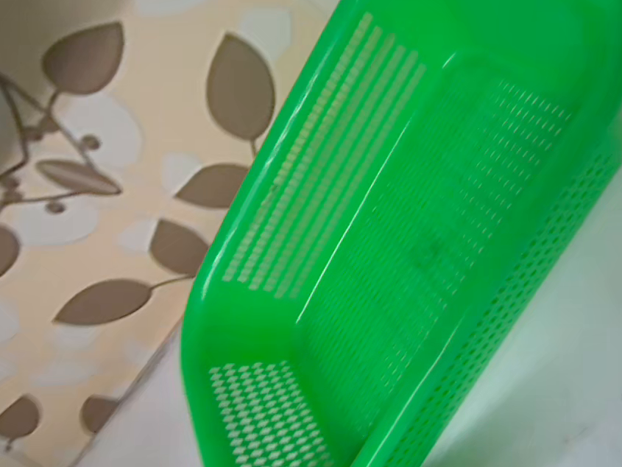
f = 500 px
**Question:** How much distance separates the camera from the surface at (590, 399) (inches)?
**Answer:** 9.7 in.

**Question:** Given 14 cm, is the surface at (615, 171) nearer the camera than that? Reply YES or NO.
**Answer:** NO.

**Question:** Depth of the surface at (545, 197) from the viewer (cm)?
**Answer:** 23.9 cm.

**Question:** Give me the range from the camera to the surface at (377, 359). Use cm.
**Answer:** 39.6 cm.

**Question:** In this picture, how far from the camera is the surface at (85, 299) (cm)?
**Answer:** 67.9 cm.

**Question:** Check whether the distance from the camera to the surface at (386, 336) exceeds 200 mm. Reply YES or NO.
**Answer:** YES.

